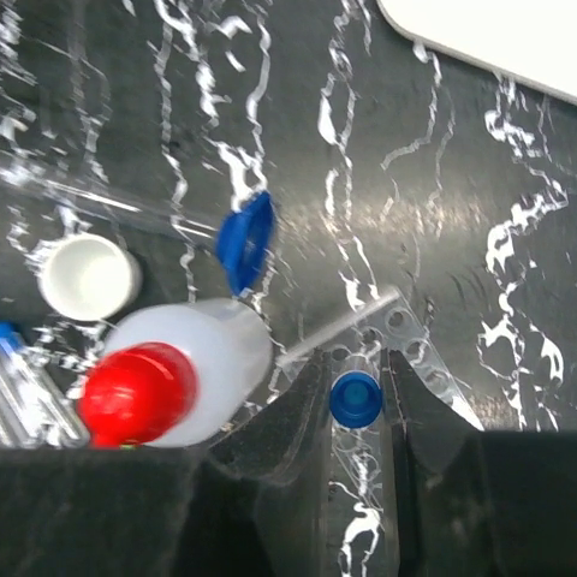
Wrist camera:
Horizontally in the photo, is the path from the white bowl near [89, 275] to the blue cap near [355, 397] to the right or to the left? right
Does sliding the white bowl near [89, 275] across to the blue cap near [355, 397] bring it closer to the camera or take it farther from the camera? closer
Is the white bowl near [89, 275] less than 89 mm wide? yes
